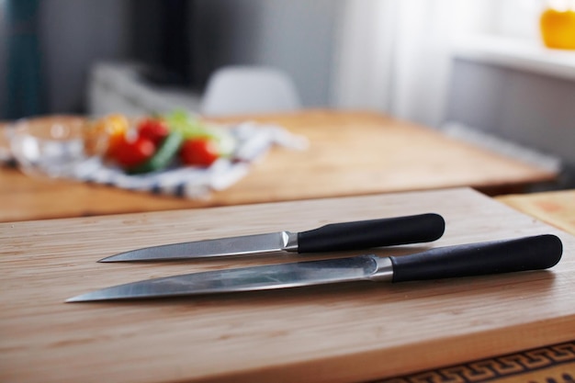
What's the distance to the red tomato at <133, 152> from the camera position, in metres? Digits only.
1.91
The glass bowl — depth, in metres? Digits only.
2.03
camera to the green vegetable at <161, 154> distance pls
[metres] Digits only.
1.92
